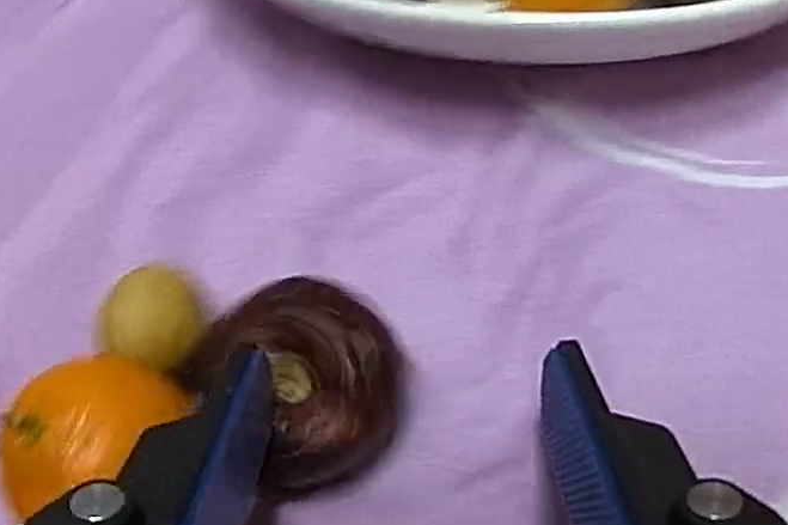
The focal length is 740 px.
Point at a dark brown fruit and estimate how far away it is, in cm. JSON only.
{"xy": [327, 394], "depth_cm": 12.5}
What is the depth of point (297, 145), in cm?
19.2
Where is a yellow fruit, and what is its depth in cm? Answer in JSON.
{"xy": [150, 316], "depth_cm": 13.6}
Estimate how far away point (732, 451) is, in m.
0.124
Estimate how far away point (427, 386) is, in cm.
14.3
